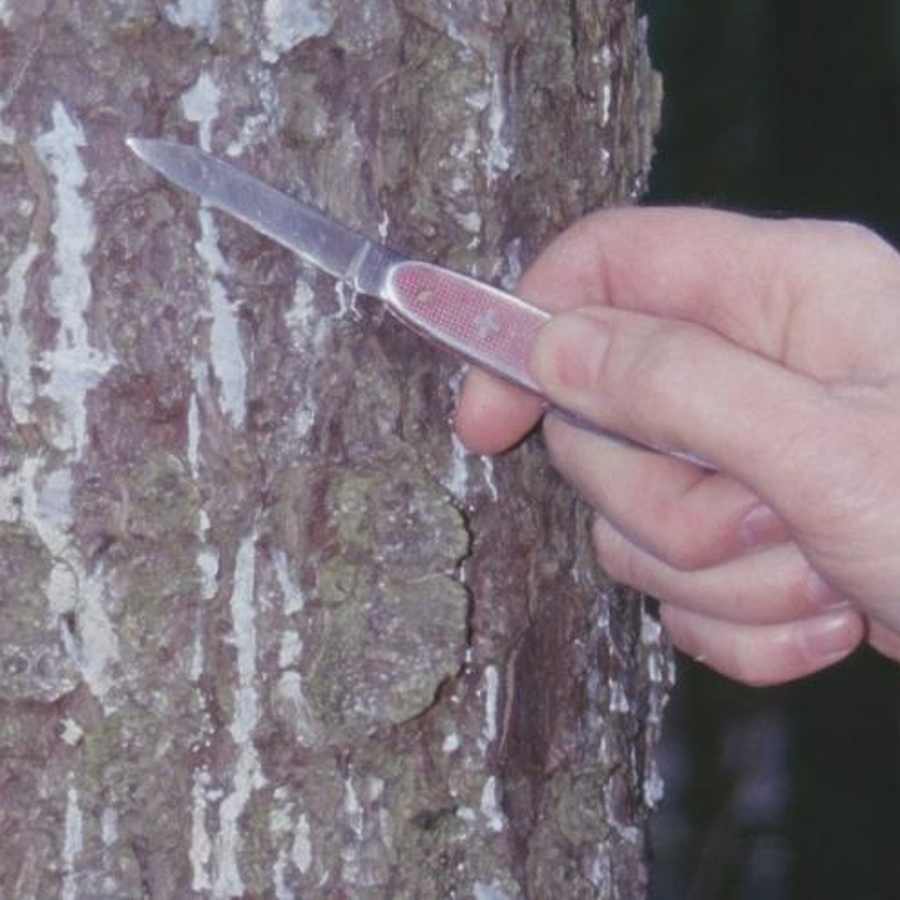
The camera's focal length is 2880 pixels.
**Find the distance between the spot at (137, 502) and the camera. Report lengths in cm. Roughly is fine. Just the number.**
65

**What distance is the knife handle @ (481, 327) from the camera at in cm? Roughly is fine. Just the number.**
66

**Please compute the straight-line distance between the metal blade @ (271, 214) and the knife handle @ (481, 327). Report lengths in cm. Roughly is fine. Just the number.**
6

**How far from the camera would you say the spot at (676, 234) is in cm? Roughly is fine. Just the number.**
68

